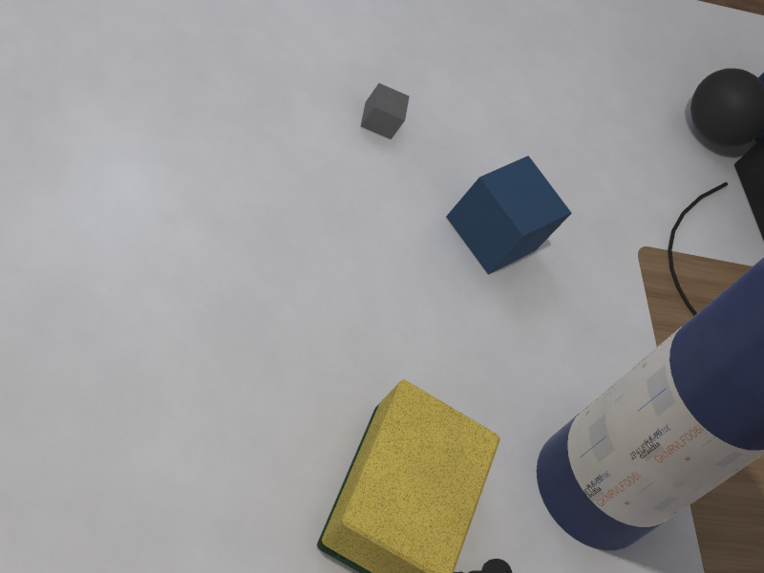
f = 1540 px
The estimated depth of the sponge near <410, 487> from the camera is 0.911 m.
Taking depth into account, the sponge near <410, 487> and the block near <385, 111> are 0.298 m apart.
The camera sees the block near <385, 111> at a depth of 1.084 m.
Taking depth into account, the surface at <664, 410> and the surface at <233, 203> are 0.315 m apart.
